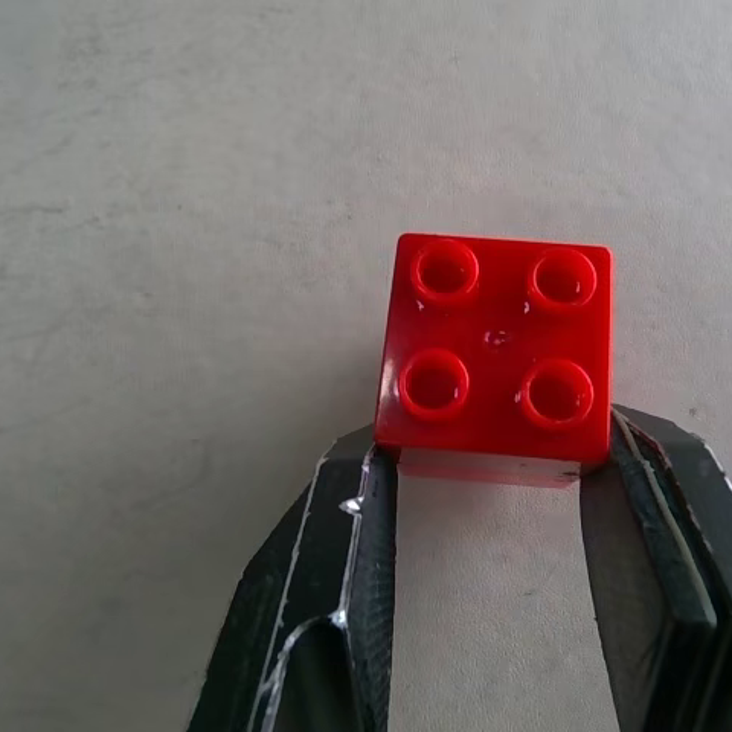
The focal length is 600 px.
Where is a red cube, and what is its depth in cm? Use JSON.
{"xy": [493, 354], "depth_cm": 8.2}
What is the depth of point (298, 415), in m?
0.115
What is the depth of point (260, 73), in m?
0.137
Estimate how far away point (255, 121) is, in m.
0.133
